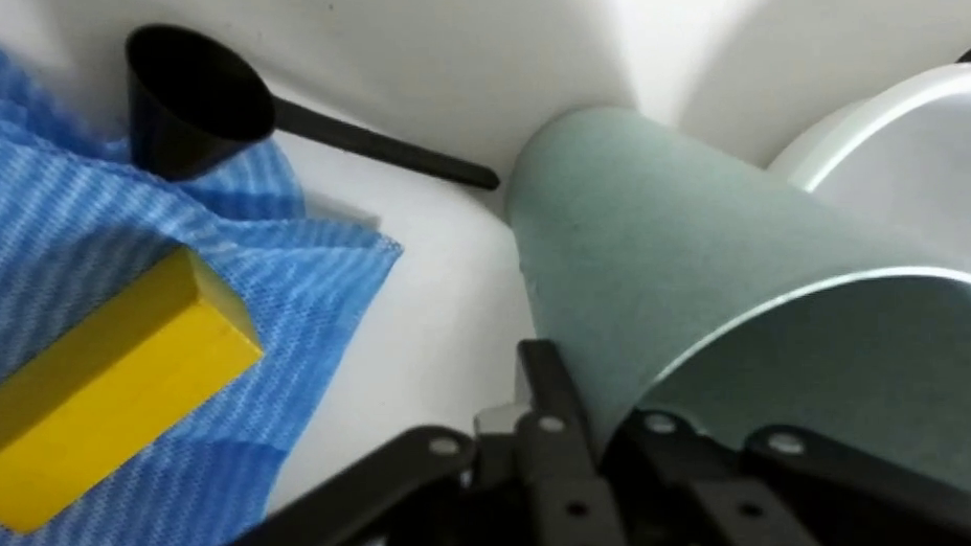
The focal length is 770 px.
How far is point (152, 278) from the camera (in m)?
0.20
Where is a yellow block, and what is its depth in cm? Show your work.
Position in the image: (104, 393)
Endpoints: (51, 344), (136, 453)
Apparent size = sqrt((136 - 51)**2 + (453 - 344)**2) = 138 px
Real size ~ 3.6 cm
Distance from the camera = focal length * real size / apparent size = 770 * 3.6 / 138 = 20.1 cm
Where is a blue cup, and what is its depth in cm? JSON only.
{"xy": [637, 227], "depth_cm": 16.3}
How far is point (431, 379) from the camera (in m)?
0.28
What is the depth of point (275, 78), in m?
0.20
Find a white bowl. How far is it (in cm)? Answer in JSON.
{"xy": [932, 174], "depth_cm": 29.1}
